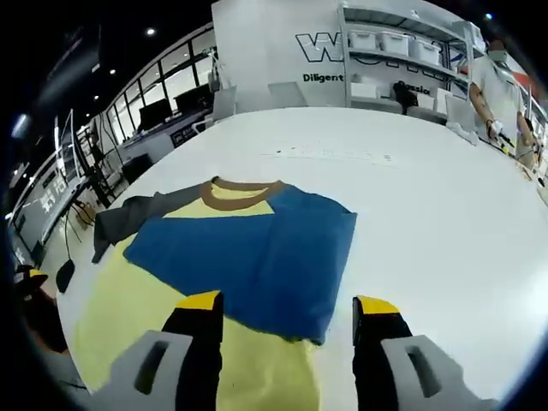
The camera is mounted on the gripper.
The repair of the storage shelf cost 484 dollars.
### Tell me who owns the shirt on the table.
Can't tell from the photo.

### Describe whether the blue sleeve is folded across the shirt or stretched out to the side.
The blue sleeve is folded across the front of the shirt.

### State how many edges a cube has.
A cube has 12 edges.

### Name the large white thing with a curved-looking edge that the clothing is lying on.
It is a table.

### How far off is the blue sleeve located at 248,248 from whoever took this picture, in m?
Approximately 0.186 meters.

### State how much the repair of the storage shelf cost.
The repair cost 484 dollars.

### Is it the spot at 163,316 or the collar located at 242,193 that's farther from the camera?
The collar located at 242,193.

